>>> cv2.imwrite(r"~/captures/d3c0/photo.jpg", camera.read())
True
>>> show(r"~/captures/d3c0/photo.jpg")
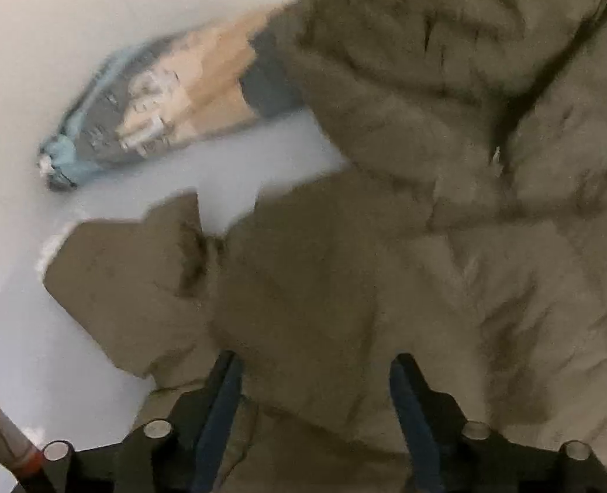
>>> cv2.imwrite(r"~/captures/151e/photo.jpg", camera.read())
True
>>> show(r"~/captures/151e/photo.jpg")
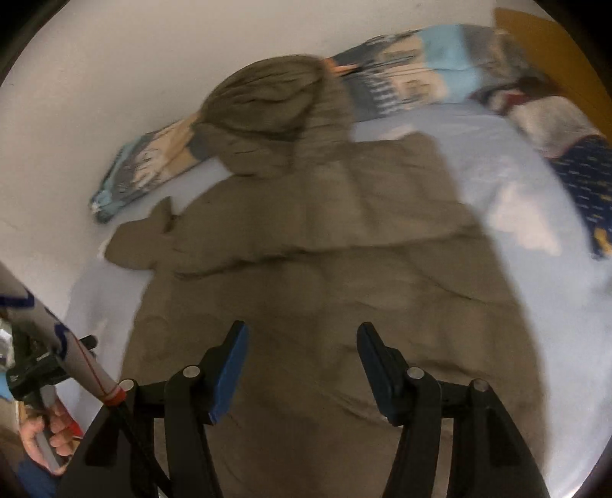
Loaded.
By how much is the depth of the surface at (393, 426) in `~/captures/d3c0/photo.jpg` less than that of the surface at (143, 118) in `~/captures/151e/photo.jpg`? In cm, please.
64.5 cm

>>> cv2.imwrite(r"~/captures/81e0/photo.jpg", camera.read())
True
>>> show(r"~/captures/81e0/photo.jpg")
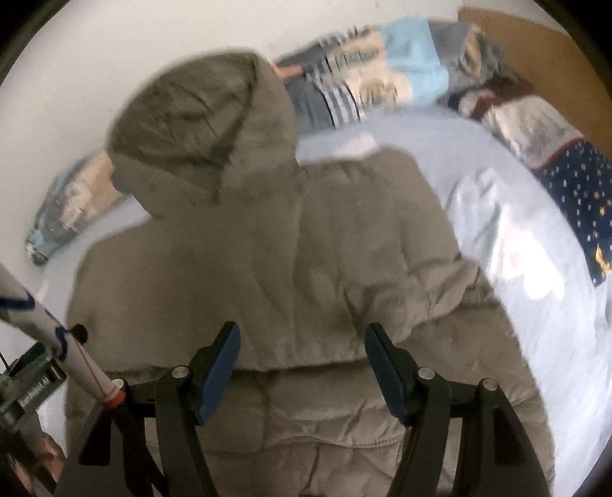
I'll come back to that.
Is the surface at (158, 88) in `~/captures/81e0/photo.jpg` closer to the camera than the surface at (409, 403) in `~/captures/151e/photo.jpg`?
No

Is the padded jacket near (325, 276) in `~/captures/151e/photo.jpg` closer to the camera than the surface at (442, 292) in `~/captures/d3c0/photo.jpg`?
No

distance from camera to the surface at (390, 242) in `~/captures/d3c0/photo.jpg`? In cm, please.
24.9 cm

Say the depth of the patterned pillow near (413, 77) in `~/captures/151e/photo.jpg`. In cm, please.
37.0 cm

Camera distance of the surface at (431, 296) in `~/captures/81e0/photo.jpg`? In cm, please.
15.7 cm

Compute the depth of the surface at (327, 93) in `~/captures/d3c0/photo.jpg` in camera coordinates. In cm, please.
27.7 cm

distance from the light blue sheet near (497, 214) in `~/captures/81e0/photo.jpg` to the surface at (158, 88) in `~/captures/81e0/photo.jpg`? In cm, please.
47.8 cm

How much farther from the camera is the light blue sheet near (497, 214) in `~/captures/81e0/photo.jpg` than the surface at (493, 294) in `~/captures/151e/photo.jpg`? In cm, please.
5.0 cm

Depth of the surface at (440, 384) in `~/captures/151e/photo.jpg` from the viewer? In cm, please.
6.9 cm

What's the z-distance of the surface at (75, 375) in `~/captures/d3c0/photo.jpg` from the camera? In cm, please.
33.9 cm

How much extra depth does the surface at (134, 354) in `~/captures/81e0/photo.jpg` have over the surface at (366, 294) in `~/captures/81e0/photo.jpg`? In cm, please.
2.4 cm

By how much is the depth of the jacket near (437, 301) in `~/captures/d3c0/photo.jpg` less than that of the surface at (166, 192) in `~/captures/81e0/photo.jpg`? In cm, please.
11.0 cm

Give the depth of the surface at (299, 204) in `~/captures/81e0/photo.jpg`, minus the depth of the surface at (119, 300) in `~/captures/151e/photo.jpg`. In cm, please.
-21.7 cm

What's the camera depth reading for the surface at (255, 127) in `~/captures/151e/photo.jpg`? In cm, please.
39.5 cm

